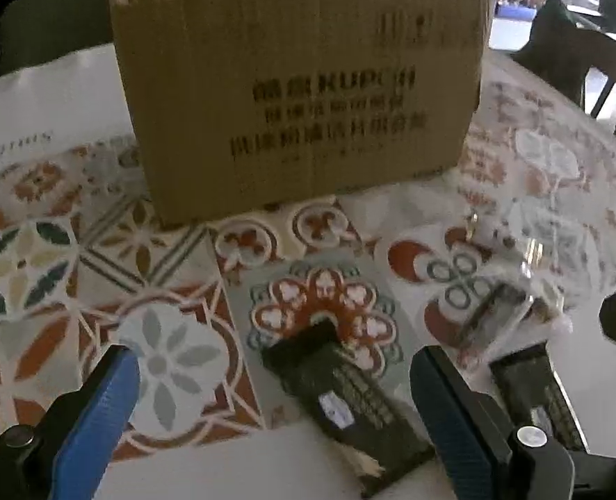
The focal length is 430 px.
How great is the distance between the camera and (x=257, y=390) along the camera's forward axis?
0.201 m

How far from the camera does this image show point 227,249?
0.869 feet

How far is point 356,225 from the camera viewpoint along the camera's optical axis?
0.283 m

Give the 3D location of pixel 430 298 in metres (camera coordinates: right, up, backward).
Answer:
(0.072, -0.029, -0.243)

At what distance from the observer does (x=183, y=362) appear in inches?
8.22

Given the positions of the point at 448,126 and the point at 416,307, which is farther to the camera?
the point at 448,126

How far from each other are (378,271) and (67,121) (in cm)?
35.1

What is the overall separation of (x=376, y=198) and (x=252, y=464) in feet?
0.649

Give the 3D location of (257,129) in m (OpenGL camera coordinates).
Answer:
(-0.029, 0.070, -0.239)

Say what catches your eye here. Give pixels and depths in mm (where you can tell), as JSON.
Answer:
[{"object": "cardboard box", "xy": [301, 80], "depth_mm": 225}, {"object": "clear crinkly wrapper", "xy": [523, 296]}, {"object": "patterned mat", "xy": [35, 267], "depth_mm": 247}]

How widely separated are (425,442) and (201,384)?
111mm

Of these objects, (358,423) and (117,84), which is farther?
(117,84)

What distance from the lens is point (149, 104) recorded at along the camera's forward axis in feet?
0.671

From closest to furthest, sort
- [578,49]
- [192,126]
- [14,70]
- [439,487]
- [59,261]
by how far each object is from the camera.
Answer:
[439,487] < [192,126] < [59,261] < [14,70] < [578,49]

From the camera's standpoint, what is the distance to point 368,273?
0.255 meters

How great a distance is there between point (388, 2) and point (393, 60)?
38mm

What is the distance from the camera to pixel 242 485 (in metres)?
0.168

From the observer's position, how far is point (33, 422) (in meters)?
0.175
